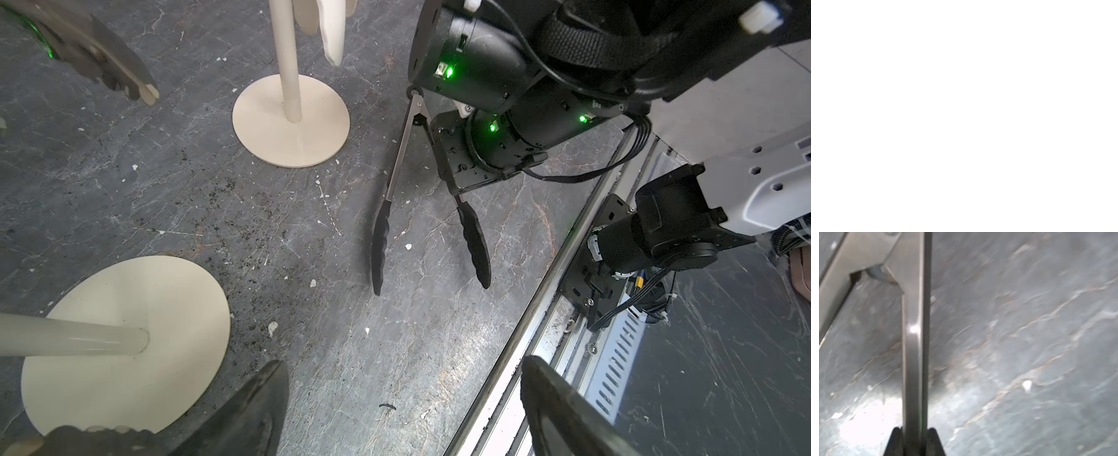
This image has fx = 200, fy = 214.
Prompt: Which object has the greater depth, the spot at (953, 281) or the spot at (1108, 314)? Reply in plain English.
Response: In this photo, of the spot at (953, 281) and the spot at (1108, 314), the more distant one is the spot at (1108, 314).

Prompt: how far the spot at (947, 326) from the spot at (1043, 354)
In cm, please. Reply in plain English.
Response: A straight line from the spot at (947, 326) to the spot at (1043, 354) would be 6.5cm long.

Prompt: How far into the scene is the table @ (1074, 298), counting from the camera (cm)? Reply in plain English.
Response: The distance between the lens and the table @ (1074, 298) is 14.1cm.

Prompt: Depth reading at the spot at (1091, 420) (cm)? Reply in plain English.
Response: The z-distance from the camera to the spot at (1091, 420) is 16.9cm.

